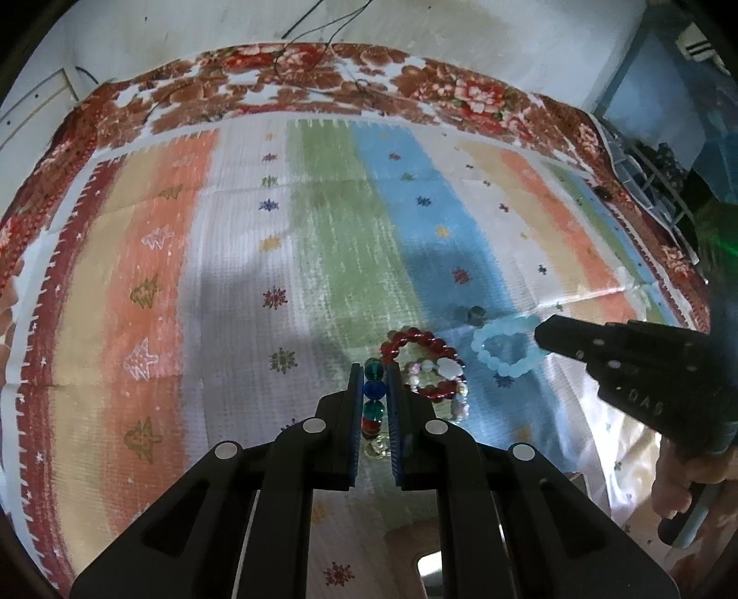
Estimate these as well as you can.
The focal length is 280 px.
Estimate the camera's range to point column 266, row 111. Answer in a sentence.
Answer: Point column 266, row 111 sits about 40.1 cm away.
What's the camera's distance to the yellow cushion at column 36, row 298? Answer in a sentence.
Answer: There isn't a yellow cushion in this view.
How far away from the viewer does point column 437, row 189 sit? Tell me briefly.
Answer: Around 36.2 cm.
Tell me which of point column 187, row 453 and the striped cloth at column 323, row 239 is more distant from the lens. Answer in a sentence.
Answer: I'd go with the striped cloth at column 323, row 239.
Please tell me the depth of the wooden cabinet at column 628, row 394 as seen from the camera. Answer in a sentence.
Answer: No wooden cabinet in view, so I can't say.
